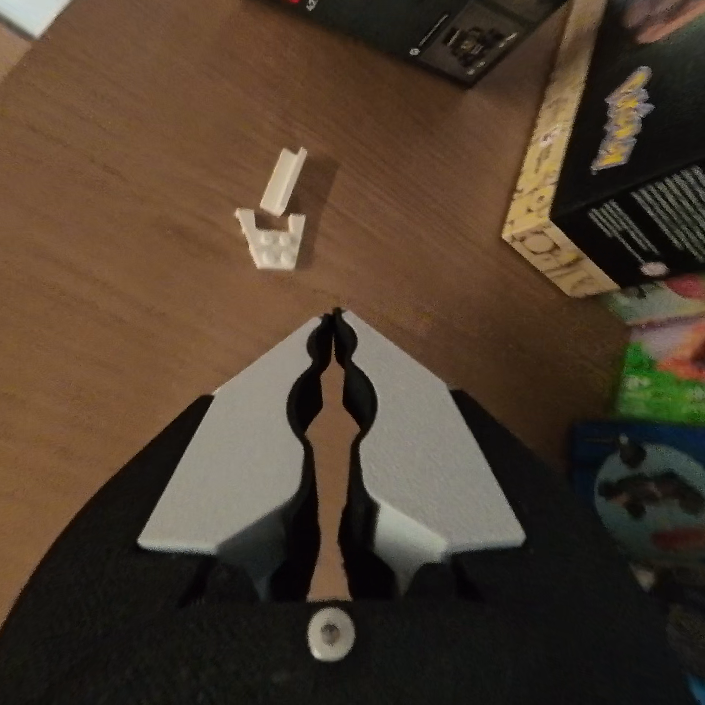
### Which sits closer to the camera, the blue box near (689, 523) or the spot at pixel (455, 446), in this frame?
spot at pixel (455, 446)

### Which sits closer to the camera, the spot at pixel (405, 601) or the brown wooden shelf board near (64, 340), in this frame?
spot at pixel (405, 601)

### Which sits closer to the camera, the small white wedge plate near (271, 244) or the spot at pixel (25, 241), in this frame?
spot at pixel (25, 241)

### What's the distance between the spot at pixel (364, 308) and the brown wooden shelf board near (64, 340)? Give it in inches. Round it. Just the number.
5

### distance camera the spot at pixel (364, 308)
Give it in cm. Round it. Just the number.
20

